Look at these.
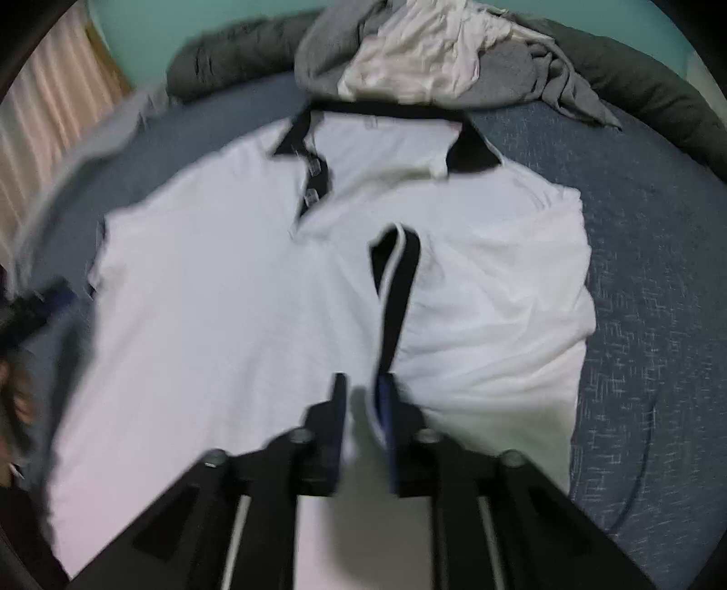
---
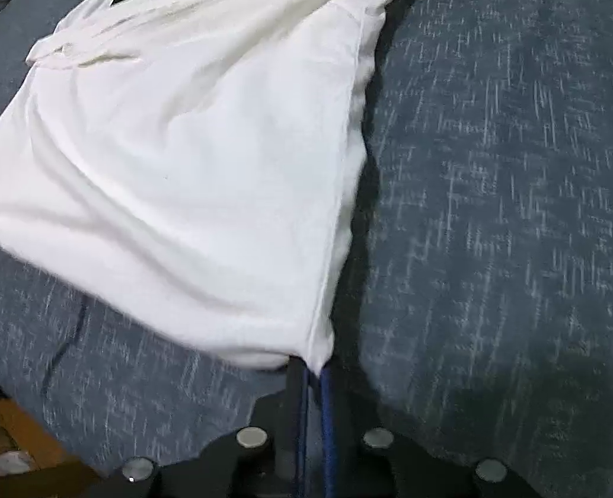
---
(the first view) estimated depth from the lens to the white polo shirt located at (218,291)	0.192 meters
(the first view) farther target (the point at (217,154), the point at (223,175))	the point at (217,154)
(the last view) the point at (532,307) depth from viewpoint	0.140 meters
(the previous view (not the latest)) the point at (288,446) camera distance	0.073 meters
